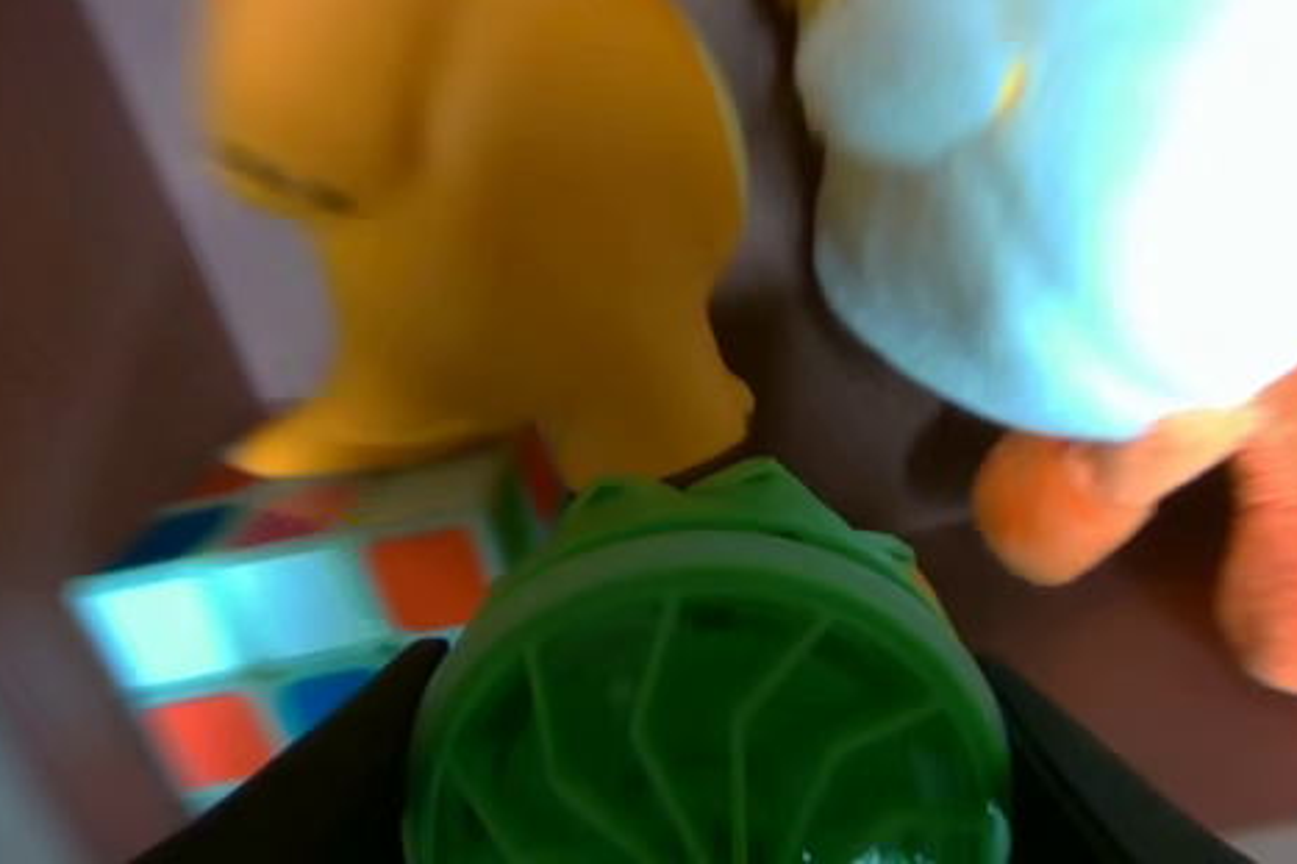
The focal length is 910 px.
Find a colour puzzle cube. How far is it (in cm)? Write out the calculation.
Location: (284, 582)
Opposite edges: (125, 696), (479, 452)
Size in pixels = √((479 − 125)² + (696 − 452)²) = 430 px
True size ≈ 5.8 cm
Depth = focal length × true size / size in pixels = 910 × 5.8 / 430 = 12.3 cm
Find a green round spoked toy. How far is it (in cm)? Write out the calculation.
Location: (709, 701)
Opposite edges: (445, 662), (973, 662)
Size in pixels = 973 − 445 = 528 px
True size ≈ 4.2 cm
Depth = focal length × true size / size in pixels = 910 × 4.2 / 528 = 7.2 cm
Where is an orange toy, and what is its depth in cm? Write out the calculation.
Location: (465, 95)
Opposite edges: (227, 176), (744, 164)
Size in pixels = √((744 − 227)² + (176 − 164)²) = 517 px
True size ≈ 6.2 cm
Depth = focal length × true size / size in pixels = 910 × 6.2 / 517 = 10.9 cm
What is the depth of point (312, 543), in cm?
11.6
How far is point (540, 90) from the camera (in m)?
0.103
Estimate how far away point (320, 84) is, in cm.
10.1
